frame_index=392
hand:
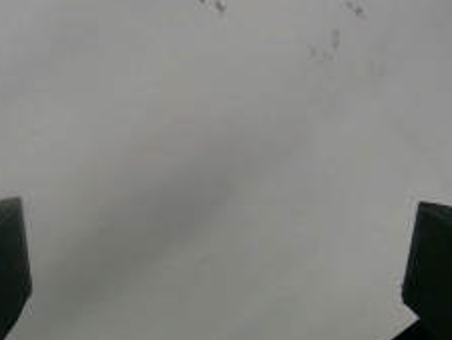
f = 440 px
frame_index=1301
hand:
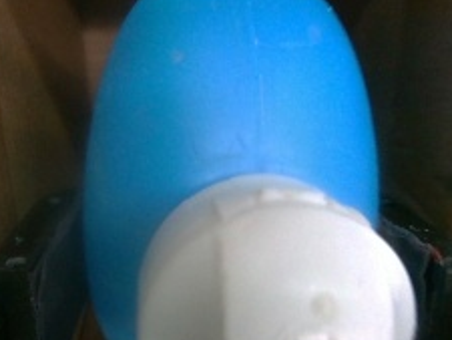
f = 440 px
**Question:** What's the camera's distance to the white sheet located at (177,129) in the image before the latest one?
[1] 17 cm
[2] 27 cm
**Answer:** 1

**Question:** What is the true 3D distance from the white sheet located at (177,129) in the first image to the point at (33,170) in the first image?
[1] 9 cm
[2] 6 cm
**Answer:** 2

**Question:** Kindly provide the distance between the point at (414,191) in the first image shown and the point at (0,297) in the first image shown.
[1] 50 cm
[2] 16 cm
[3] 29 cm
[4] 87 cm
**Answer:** 2

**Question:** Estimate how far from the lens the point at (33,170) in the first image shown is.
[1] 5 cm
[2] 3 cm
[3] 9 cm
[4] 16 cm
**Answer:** 4

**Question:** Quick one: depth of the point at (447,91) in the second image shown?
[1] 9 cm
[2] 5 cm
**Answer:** 1

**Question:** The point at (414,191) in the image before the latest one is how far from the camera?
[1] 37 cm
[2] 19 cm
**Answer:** 2

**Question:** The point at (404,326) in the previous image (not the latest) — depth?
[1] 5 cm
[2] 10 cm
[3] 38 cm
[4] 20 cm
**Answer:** 4

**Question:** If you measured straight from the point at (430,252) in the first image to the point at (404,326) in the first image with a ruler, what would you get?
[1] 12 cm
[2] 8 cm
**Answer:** 1

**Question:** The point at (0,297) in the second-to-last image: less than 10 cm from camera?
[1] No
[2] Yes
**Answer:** 2

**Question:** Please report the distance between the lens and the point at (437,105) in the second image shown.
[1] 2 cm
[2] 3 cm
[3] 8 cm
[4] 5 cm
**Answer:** 3

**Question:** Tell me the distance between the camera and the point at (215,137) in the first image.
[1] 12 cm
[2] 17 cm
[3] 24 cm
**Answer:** 2

